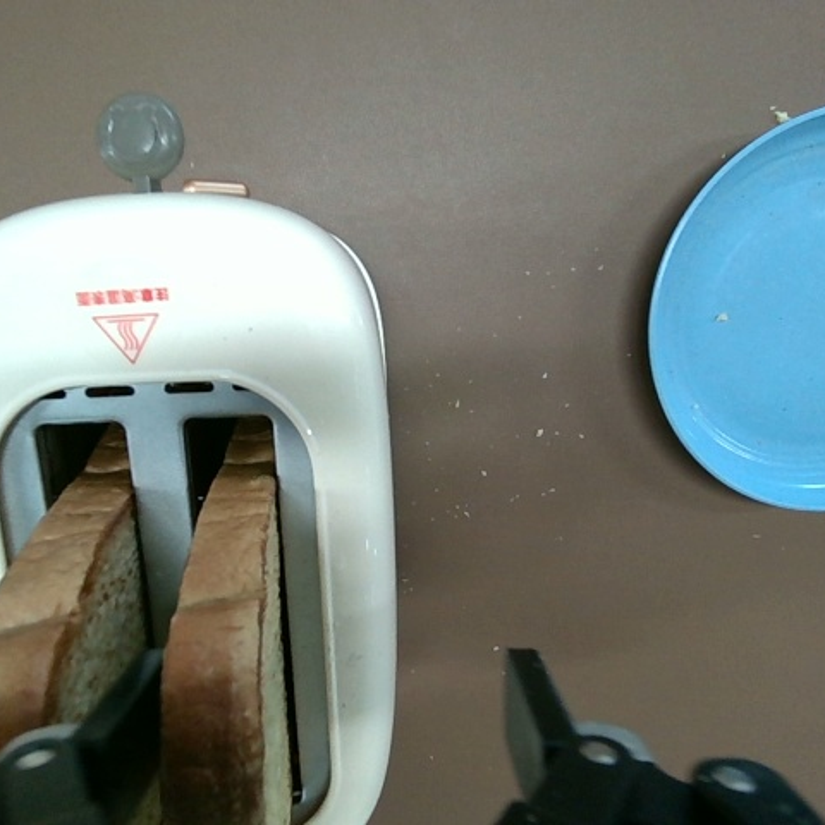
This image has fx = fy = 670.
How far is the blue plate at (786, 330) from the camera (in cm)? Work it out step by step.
Actual size ≈ 18.8 cm
Opposite edges: (788, 122), (788, 506)
Apparent size = 506 - 122 = 384 px
Depth = focal length × actual size / apparent size = 670 × 18.8 / 384 = 32.8 cm
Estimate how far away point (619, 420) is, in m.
0.36
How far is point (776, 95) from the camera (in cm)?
32.4
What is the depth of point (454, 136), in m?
0.32
